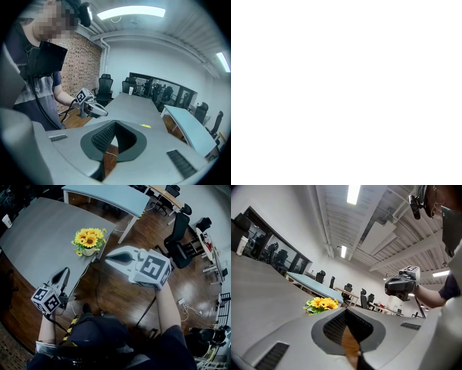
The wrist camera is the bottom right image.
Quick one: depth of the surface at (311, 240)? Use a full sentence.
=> Relative to the camera, the surface at (311, 240) sits at a depth of 2141 millimeters.
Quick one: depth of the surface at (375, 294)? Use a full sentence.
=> Relative to the camera, the surface at (375, 294) sits at a depth of 4124 millimeters.
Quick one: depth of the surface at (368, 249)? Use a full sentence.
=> Relative to the camera, the surface at (368, 249) sits at a depth of 2143 millimeters.
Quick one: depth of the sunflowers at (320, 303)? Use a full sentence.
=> Relative to the camera, the sunflowers at (320, 303) sits at a depth of 259 millimeters.
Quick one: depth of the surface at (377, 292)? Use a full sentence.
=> Relative to the camera, the surface at (377, 292) sits at a depth of 4148 millimeters.
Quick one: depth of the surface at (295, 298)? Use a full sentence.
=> Relative to the camera, the surface at (295, 298) sits at a depth of 376 millimeters.
